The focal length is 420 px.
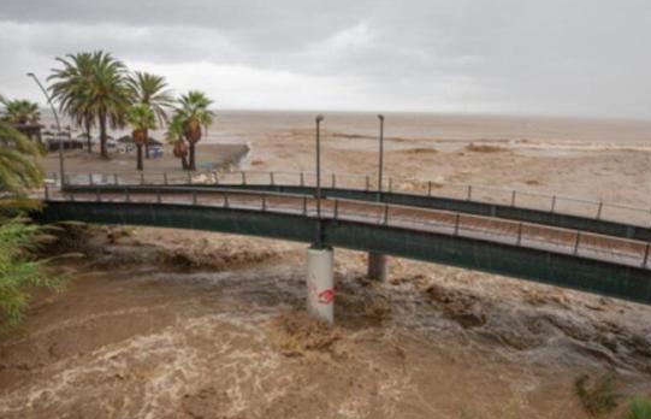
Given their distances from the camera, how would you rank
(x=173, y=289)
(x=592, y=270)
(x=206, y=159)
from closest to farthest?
1. (x=592, y=270)
2. (x=173, y=289)
3. (x=206, y=159)

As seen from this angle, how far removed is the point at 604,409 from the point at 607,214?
3154 cm

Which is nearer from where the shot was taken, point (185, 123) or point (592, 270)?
point (592, 270)

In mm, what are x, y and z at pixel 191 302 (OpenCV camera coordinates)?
(-6541, 4599, 21802)

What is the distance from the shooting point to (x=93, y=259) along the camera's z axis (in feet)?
90.8

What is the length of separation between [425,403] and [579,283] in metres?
7.00

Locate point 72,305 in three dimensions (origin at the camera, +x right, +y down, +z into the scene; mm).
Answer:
(-11951, 4527, 21497)

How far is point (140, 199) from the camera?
82.0 feet

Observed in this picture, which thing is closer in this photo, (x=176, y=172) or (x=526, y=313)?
(x=526, y=313)

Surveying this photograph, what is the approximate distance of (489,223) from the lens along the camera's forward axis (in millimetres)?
18185

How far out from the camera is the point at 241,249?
95.2 ft

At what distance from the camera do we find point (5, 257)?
45.2ft

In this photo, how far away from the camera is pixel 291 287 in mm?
23800

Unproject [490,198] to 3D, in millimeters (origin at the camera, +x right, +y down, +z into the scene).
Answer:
(17139, -1172, 42313)

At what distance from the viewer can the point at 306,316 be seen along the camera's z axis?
19.6 meters

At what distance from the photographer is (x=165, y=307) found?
69.8 ft

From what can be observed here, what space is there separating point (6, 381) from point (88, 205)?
11.0m

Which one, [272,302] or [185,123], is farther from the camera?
[185,123]

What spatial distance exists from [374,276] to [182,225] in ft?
35.6

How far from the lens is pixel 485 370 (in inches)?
632

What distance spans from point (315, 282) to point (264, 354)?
364 cm

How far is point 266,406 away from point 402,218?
9.39 meters

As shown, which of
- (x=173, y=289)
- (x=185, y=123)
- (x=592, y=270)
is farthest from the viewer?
(x=185, y=123)
